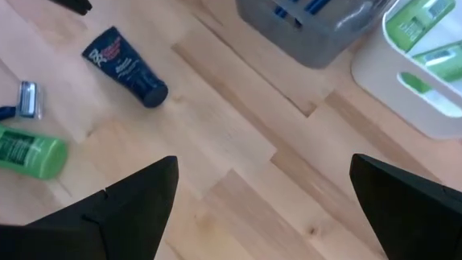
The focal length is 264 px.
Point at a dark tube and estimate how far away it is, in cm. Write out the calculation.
Position in the image: (125, 66)
Opposite edges: (95, 38), (160, 103)
Span in the image = sqrt((160 - 95)^2 + (103 - 38)^2) = 92 px
Actual span ≈ 8.8 cm
Distance = focal length * actual span / span in the image = 264 * 8.8 / 92 = 25.3 cm
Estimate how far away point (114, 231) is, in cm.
6.3
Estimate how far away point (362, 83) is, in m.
0.263
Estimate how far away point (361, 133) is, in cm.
26.1
